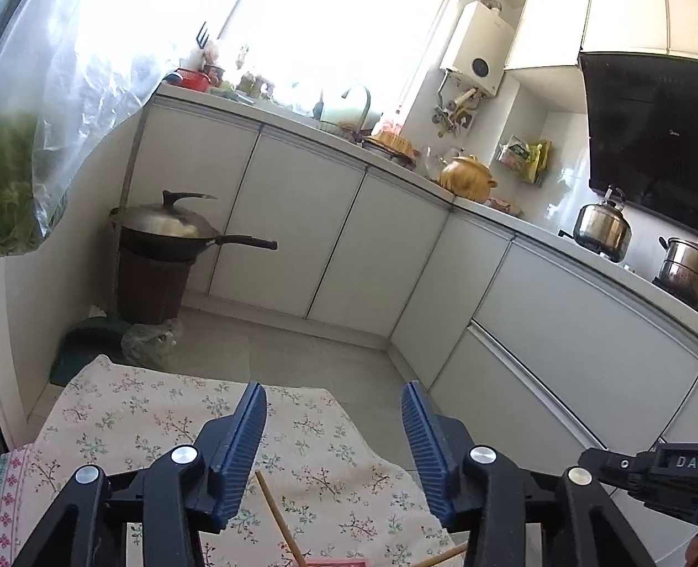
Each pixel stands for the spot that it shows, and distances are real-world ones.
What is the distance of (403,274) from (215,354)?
0.81 metres

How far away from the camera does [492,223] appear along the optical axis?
1.11 m

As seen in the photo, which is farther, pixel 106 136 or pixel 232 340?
pixel 232 340

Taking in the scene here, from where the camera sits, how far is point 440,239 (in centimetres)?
137.0

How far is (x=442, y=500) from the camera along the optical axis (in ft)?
0.24

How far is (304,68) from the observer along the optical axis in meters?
1.50

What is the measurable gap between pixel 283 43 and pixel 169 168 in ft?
3.40

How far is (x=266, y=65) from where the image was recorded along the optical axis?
1.42 meters

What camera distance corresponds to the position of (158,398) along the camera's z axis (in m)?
0.43

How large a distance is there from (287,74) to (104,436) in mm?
1698

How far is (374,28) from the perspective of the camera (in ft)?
5.02

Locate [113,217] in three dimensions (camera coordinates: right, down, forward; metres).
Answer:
(-0.644, -0.195, 0.763)

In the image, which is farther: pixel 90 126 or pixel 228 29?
pixel 228 29

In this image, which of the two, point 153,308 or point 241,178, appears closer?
point 153,308

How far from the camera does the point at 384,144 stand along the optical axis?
135.8 cm

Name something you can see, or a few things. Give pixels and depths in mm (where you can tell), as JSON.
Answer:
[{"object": "wooden chopstick", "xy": [284, 531]}, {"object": "brown bin", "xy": [160, 266], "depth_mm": 827}, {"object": "floral tablecloth", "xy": [143, 416], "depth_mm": 393}]

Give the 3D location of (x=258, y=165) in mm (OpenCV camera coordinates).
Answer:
(-300, -400, 1067)

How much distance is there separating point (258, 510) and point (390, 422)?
799 millimetres
